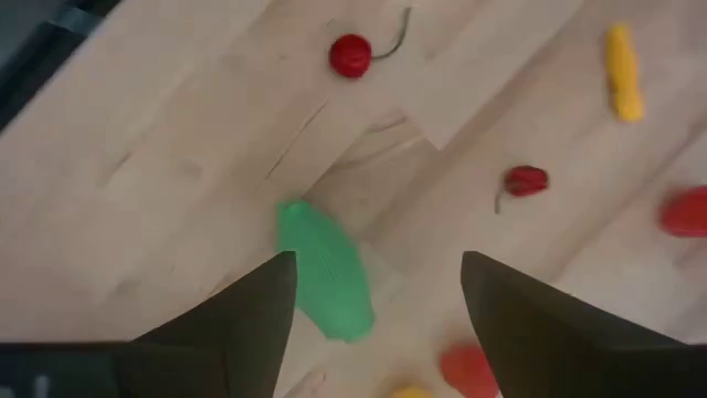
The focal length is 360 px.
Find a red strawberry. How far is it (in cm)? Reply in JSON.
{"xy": [683, 217], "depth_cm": 26.2}
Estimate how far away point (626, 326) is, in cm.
6.2
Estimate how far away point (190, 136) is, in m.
0.214
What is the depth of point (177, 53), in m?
0.203
